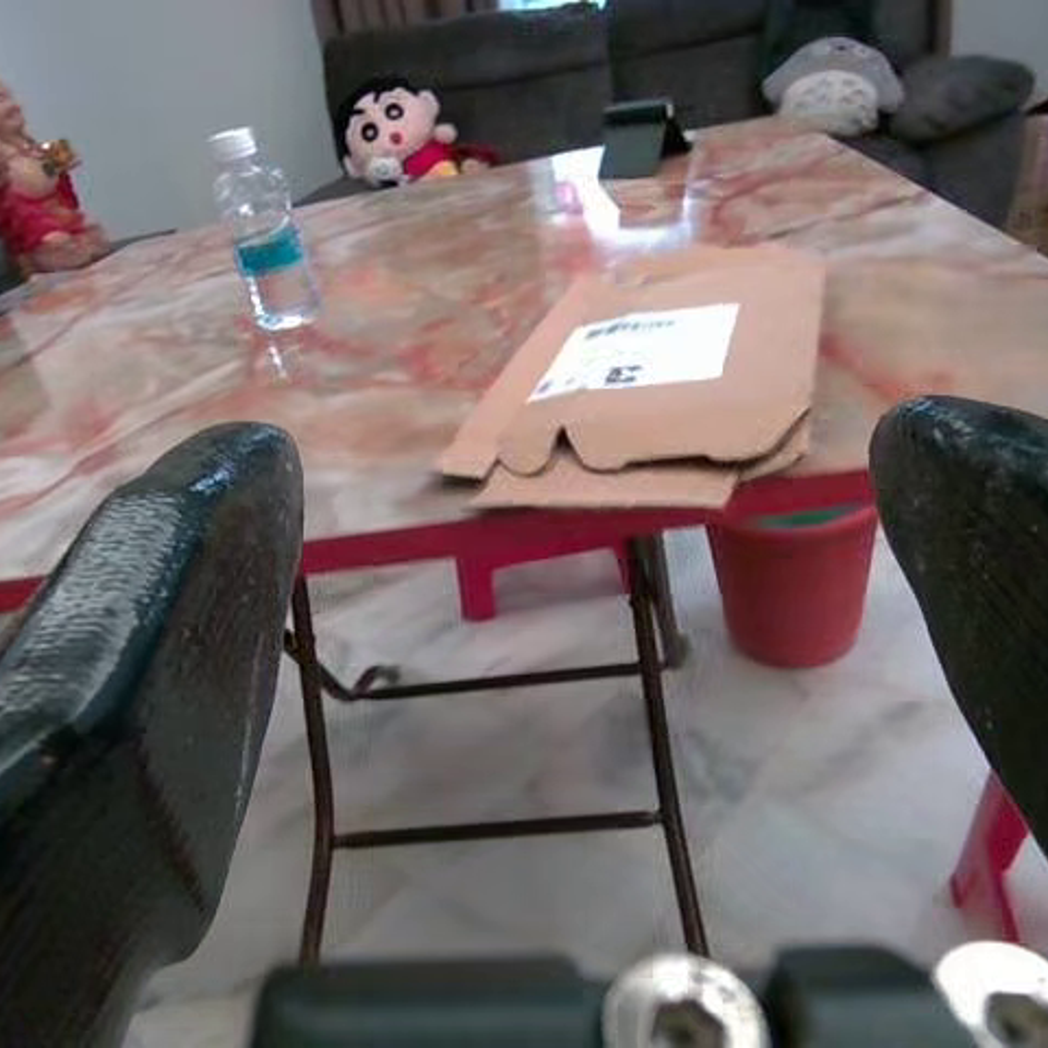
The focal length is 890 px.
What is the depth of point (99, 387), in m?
0.602
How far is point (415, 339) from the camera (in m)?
0.551
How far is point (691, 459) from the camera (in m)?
0.338
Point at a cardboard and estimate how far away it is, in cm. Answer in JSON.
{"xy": [675, 442], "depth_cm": 34.4}
